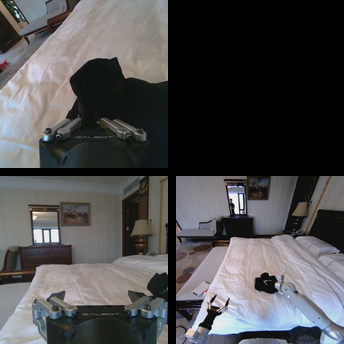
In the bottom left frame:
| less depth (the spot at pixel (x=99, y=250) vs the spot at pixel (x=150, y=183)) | The spot at pixel (x=150, y=183) |
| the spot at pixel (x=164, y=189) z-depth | 242 centimeters |
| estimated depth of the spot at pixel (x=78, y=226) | 378 centimeters |
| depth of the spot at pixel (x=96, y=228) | 389 centimeters |
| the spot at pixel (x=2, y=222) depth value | 339 centimeters |
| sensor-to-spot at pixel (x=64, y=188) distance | 361 centimeters |
